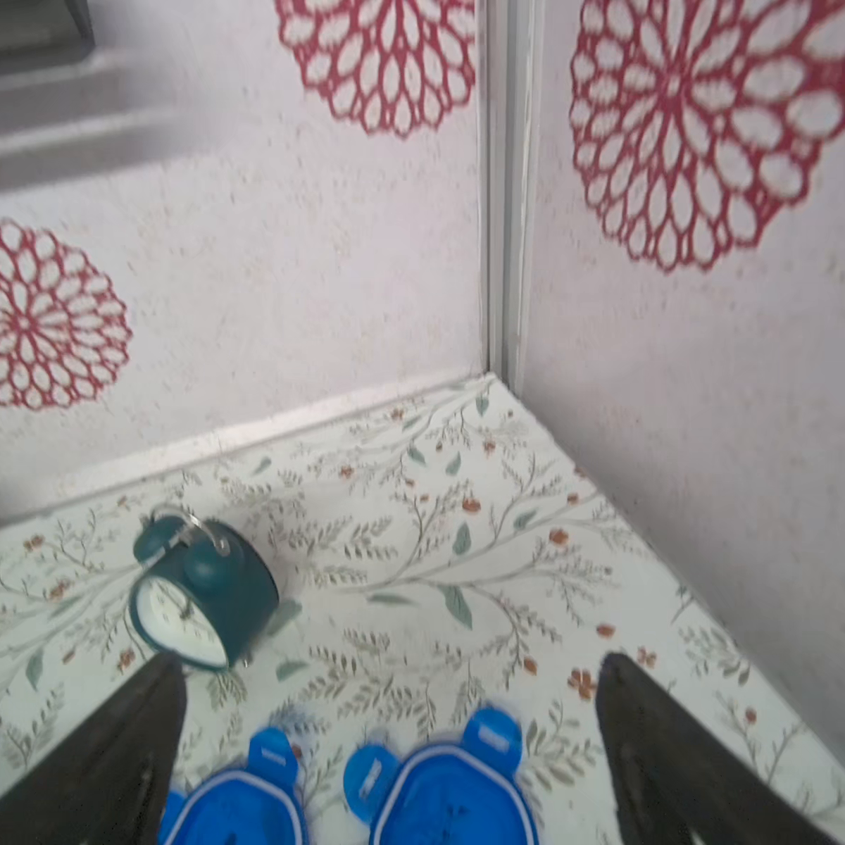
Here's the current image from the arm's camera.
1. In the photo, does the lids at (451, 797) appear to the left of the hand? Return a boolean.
false
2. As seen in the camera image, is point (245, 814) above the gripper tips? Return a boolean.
false
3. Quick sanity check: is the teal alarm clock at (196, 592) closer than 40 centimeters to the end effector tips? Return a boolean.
true
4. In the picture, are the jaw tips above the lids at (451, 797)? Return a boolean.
true
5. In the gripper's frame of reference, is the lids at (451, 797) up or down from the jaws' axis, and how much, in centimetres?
down: 21.1 centimeters
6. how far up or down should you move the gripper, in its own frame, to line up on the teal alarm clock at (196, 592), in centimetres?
down: 13.7 centimeters
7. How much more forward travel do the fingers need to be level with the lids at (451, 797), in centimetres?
8.5 centimeters
